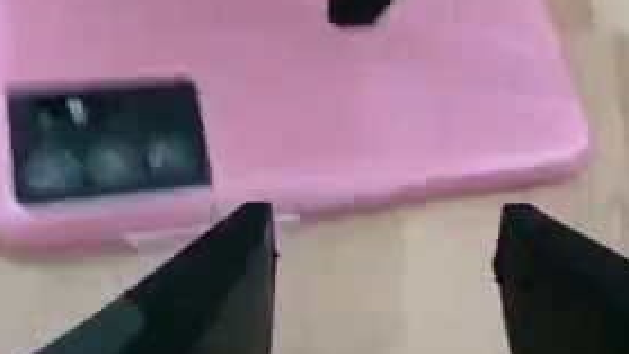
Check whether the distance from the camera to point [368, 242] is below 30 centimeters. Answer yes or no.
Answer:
Yes.
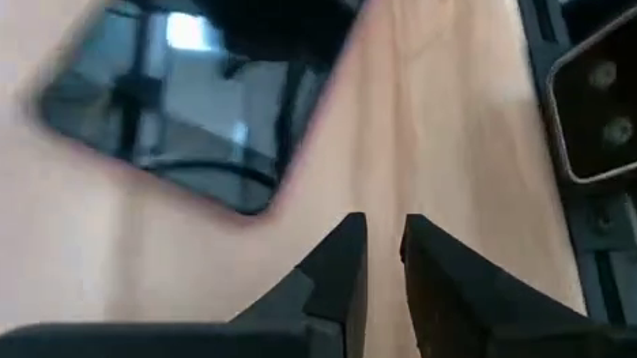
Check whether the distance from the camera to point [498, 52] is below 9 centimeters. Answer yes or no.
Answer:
No.
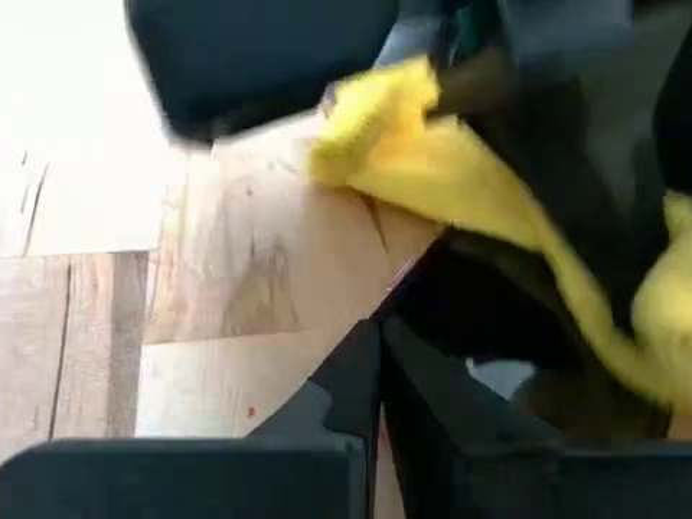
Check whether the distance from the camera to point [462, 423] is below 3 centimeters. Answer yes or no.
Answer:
No.
